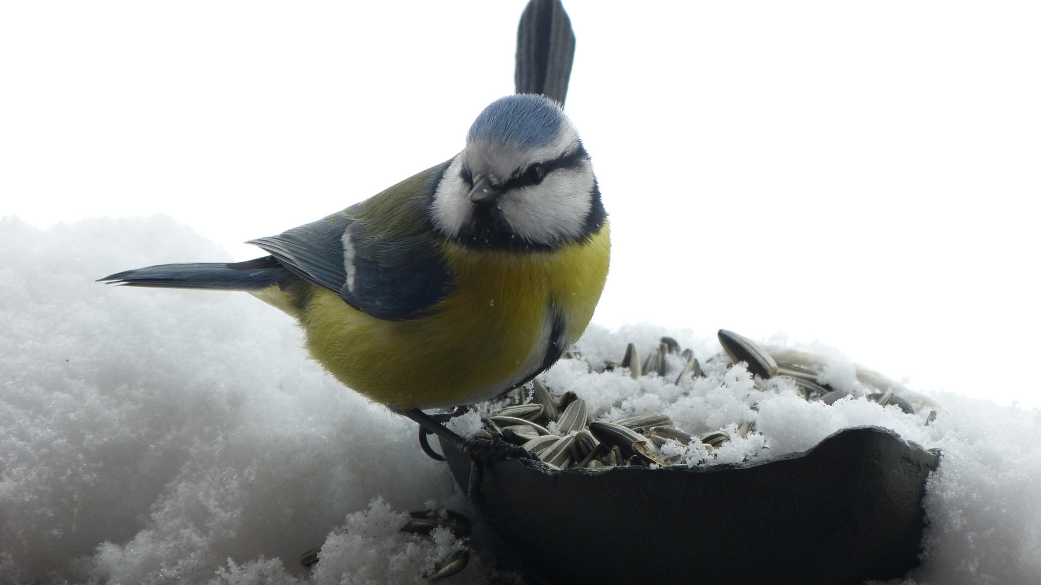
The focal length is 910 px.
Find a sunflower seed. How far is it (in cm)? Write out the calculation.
Location: (625, 440)
Endpoints: (589, 423), (663, 463)
Span in pixels = √((663 − 589)² + (463 − 423)²) = 84 px
Real span ≈ 1.2 cm
Depth = focal length × real span ÷ span in pixels = 910 × 1.2 ÷ 84 = 13.0 cm
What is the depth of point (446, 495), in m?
0.14
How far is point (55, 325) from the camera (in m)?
0.14
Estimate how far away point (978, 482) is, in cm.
10.5
